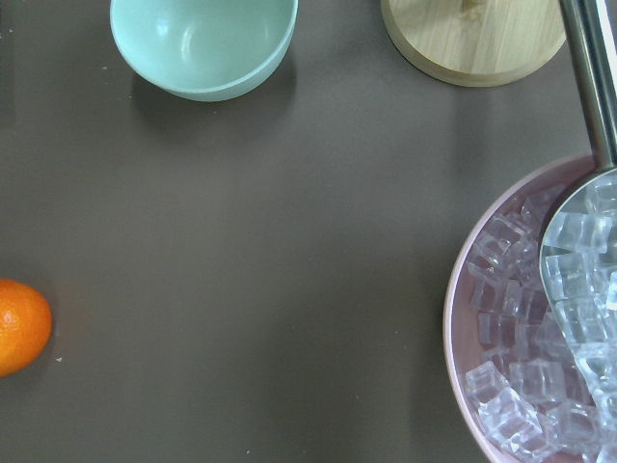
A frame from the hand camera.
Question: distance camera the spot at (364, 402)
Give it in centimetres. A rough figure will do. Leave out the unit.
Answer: 32

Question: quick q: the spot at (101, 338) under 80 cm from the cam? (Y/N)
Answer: Y

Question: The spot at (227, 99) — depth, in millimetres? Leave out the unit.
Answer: 364

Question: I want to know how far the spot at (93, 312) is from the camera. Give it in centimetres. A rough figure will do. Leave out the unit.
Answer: 35

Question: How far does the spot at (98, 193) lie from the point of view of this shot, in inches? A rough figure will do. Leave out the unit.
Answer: 14

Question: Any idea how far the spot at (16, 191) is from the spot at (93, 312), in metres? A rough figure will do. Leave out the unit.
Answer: 0.12

